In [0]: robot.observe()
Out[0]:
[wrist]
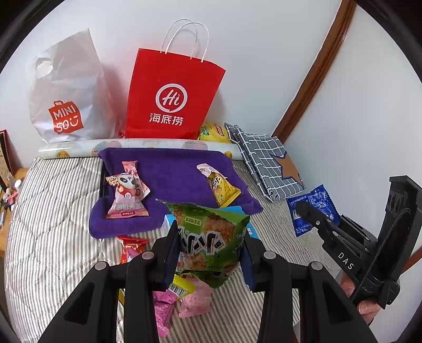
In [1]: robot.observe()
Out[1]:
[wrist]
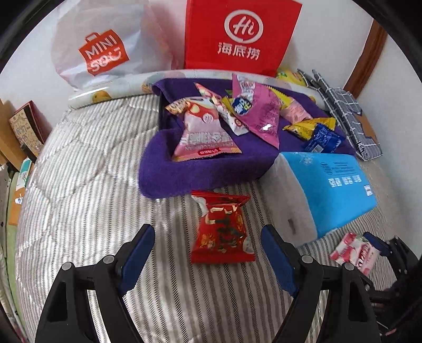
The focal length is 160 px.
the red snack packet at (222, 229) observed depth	128 millimetres.
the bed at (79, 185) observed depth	156 millimetres.
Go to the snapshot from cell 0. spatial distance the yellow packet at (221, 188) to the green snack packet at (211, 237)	278 millimetres.
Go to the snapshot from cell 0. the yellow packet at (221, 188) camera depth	362 millimetres.
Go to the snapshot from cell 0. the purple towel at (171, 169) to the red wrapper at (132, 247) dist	234 millimetres.
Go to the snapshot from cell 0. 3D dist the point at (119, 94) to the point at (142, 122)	139 millimetres.
